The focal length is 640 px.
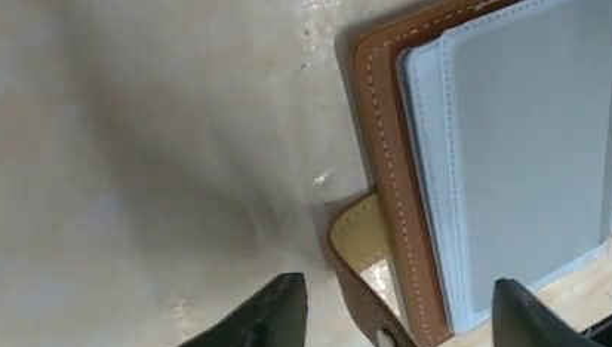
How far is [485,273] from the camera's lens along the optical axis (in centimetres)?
17.7

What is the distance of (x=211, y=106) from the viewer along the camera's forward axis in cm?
13.3

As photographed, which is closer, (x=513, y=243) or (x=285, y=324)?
(x=285, y=324)

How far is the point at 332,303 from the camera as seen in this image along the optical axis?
0.565 ft

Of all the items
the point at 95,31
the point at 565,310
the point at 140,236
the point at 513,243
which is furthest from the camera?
the point at 565,310

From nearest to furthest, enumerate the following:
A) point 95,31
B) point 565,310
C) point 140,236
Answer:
point 95,31
point 140,236
point 565,310

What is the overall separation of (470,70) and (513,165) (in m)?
0.033

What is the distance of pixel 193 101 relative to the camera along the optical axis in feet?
0.431

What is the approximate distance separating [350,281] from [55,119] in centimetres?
7.1

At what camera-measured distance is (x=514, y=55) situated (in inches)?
5.77

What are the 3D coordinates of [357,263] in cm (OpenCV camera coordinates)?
(1.4, 2.4, 16.7)

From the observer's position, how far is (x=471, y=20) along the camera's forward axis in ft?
0.469

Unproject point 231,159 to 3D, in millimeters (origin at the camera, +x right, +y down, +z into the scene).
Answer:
(-15, -3, 141)

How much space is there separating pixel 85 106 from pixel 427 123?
71 mm

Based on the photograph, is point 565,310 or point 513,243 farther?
point 565,310

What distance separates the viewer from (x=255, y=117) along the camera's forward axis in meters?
0.139

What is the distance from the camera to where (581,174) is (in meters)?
0.175

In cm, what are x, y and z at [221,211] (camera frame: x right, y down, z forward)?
(-1.8, 0.9, 14.6)

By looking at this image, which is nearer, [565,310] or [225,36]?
[225,36]

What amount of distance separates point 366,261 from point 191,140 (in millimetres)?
59

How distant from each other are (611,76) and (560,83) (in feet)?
0.058

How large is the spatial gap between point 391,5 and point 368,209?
0.050 metres

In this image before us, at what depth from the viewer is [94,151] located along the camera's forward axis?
128mm
